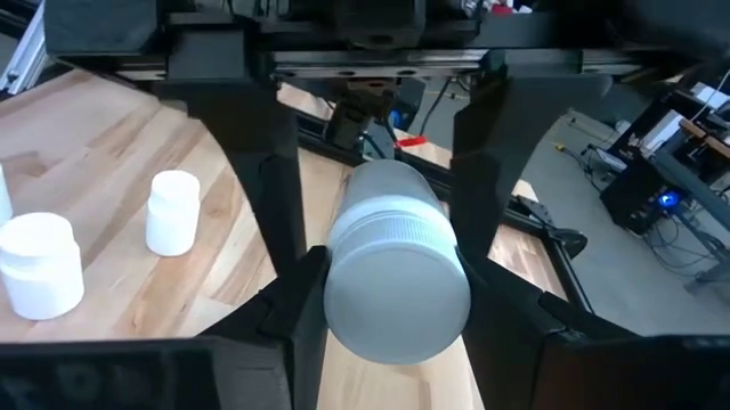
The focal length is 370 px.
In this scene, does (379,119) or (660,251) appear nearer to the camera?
(379,119)

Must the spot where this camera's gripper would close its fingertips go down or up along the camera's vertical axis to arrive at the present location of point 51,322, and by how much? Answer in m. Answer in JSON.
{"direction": "down", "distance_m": 0.065}

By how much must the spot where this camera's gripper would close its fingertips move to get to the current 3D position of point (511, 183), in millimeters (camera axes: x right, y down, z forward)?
(39, -25, 14)

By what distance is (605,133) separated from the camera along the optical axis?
173.76 inches

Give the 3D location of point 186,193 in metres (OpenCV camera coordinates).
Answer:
(-0.142, -0.009, 0.301)

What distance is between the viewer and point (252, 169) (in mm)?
123

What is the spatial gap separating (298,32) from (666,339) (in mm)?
108

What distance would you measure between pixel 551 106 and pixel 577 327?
0.07 metres

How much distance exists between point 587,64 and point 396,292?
0.288ft

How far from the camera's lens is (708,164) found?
9.209 feet

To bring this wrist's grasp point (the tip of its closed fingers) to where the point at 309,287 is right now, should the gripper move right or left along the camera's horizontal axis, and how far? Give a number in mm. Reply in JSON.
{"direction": "left", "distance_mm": 21}

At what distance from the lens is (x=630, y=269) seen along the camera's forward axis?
242.0 centimetres

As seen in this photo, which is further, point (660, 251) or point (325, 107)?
point (660, 251)

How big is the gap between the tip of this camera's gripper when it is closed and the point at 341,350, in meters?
0.25

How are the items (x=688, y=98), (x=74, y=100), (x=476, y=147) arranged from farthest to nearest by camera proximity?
(x=688, y=98) > (x=74, y=100) > (x=476, y=147)

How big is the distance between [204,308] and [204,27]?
264mm

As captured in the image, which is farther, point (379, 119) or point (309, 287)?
point (379, 119)

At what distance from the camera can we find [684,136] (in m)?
3.09

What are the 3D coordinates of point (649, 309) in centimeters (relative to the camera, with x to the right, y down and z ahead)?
(167.9, 61.0, 213.7)

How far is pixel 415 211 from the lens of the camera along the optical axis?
0.10m

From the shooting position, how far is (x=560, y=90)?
10.9cm

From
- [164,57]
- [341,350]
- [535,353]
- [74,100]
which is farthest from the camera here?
[74,100]

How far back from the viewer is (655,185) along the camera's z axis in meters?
2.67

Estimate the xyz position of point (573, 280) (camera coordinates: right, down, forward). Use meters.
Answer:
(0.306, 0.110, 0.532)

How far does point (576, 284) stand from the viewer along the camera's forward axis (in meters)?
0.53

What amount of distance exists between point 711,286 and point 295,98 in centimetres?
343.4

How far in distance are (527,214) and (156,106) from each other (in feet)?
1.91
